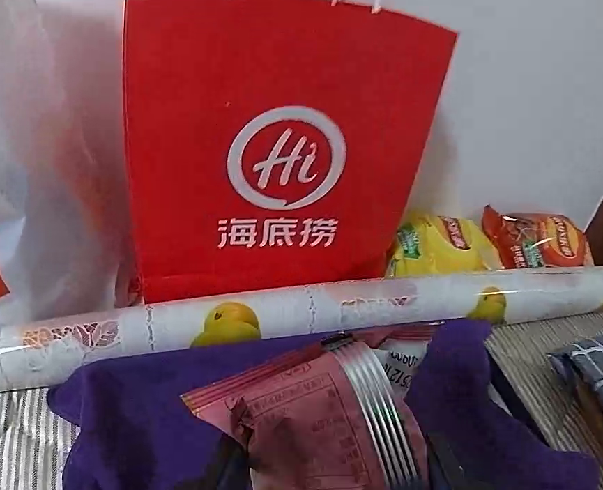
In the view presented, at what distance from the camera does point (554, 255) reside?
508 millimetres

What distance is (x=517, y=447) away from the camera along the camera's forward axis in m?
0.277

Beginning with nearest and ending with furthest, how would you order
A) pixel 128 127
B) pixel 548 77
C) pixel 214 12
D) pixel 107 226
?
1. pixel 214 12
2. pixel 128 127
3. pixel 107 226
4. pixel 548 77

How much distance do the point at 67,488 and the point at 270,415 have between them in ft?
0.611

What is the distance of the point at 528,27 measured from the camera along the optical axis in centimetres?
39.0

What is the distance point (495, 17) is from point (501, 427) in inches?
16.01

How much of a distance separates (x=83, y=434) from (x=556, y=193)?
0.653 m

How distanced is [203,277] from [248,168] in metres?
0.104

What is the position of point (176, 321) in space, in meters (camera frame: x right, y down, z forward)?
(-0.091, 0.053, 0.297)

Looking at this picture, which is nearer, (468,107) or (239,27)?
(239,27)

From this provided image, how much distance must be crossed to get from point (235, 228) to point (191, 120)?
98mm

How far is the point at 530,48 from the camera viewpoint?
408 mm

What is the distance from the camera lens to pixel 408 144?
324mm

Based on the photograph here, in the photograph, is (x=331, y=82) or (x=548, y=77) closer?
(x=331, y=82)

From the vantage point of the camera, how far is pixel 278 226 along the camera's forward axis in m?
0.342

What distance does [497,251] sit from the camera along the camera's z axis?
48.6cm

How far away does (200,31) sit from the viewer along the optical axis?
0.236m

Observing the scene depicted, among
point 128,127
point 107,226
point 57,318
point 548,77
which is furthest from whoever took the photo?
point 548,77

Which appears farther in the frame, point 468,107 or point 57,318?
point 468,107

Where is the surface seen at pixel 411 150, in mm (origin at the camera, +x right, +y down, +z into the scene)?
(85, -78, 328)

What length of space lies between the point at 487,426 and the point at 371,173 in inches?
8.93

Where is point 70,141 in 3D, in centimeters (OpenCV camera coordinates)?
(-17.1, -8.5, 28.3)

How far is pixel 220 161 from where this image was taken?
29.4 cm
